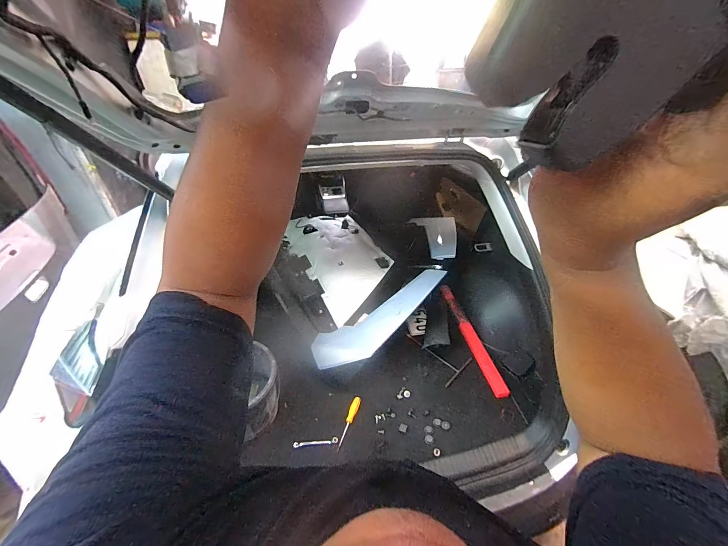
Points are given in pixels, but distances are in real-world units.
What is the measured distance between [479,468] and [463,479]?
0.196 ft

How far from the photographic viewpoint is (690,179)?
138 millimetres

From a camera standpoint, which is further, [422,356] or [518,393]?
[422,356]

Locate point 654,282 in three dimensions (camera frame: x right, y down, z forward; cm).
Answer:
(128.1, 4.1, 139.4)

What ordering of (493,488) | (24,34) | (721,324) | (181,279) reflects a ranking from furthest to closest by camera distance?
(721,324)
(493,488)
(24,34)
(181,279)

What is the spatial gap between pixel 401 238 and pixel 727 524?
1425 millimetres

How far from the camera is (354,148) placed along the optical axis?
1013 millimetres

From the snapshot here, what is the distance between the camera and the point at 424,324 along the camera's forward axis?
52.18 inches

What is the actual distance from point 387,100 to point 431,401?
93.5 centimetres

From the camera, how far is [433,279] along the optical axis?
48.52 inches

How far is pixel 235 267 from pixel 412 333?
42.79 inches

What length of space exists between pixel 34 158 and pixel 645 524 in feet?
8.341

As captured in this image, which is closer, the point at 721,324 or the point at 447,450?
the point at 447,450

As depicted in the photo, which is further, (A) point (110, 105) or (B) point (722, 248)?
(B) point (722, 248)

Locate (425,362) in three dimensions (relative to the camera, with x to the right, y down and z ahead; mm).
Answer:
(232, 335, 1184)

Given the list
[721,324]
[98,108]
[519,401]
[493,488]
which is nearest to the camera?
[98,108]

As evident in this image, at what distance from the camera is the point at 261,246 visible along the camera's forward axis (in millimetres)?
293

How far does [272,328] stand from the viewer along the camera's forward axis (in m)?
1.164

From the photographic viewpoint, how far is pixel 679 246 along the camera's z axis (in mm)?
1340

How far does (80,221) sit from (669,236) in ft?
10.631

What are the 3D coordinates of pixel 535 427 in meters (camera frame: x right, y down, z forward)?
(0.527, 0.474, 0.970)

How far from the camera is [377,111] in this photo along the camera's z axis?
0.869 metres

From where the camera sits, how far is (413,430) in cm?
100.1
